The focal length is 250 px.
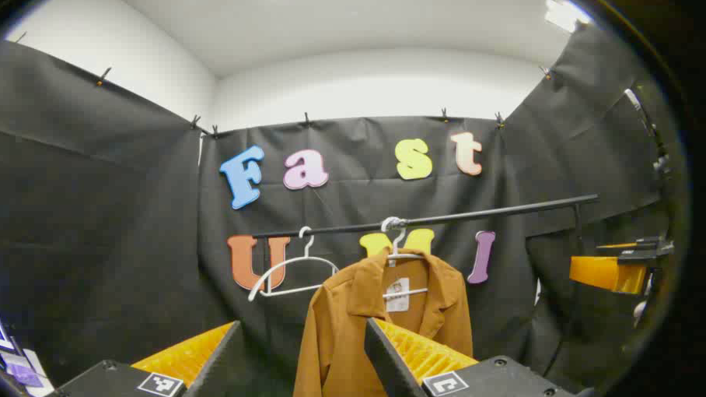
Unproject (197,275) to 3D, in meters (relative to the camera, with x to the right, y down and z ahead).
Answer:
(-0.677, 0.381, 0.907)

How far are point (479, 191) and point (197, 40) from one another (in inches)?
89.35

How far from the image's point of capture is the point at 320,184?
1.081 meters

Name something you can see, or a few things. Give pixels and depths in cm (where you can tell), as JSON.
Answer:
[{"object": "black horizontal clothes rail", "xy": [433, 219], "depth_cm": 47.3}, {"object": "white wire hanger", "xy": [395, 241]}, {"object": "rust-brown collared jacket", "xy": [347, 351], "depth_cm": 38.6}]

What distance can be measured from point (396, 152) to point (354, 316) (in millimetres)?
880

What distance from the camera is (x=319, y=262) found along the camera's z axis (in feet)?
3.269

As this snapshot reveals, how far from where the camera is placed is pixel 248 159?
1094mm

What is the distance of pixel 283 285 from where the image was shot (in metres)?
0.967

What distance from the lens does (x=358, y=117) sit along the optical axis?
120.5 cm

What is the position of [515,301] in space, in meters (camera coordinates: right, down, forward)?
(0.766, 0.494, 0.864)

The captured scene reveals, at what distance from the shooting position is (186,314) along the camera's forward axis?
772mm

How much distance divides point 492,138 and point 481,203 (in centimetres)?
39.1

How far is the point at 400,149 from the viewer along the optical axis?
3.713 ft

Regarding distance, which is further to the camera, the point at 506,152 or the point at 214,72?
the point at 214,72

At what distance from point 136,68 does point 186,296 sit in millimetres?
1594

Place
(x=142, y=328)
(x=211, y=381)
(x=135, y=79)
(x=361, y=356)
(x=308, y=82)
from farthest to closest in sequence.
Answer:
1. (x=308, y=82)
2. (x=135, y=79)
3. (x=142, y=328)
4. (x=361, y=356)
5. (x=211, y=381)

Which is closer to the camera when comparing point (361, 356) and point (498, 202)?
point (361, 356)

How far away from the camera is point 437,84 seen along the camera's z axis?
1.590 m
